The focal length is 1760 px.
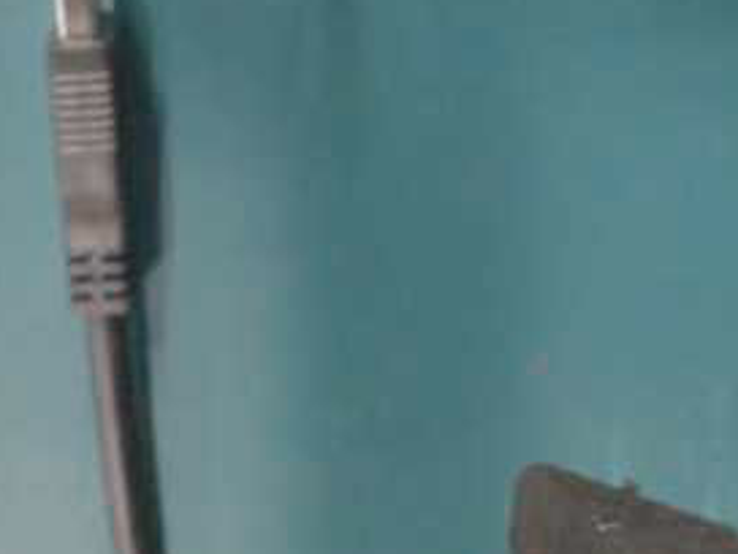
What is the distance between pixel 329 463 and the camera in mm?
241

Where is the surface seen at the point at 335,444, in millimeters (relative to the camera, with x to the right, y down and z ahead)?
(-5, 23, 240)

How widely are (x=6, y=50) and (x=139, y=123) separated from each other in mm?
19

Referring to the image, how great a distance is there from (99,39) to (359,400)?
0.193ft

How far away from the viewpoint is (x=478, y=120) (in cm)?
23.1

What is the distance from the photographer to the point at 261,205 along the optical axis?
0.23 meters

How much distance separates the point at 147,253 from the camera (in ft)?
0.76

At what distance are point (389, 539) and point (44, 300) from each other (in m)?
0.06

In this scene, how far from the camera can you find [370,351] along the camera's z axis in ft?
0.78

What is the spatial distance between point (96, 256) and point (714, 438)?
8.7 centimetres

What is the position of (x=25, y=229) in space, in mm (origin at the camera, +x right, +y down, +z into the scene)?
(-45, -6, 231)

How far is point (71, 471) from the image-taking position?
238 millimetres

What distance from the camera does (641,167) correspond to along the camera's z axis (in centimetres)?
23.4

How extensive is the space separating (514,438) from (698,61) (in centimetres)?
5.5

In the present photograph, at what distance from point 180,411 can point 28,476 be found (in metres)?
0.02

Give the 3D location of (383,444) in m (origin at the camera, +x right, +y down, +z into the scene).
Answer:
(0.002, 0.023, 0.240)

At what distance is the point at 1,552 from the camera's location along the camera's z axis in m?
0.24

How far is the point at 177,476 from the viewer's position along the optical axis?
0.24 meters
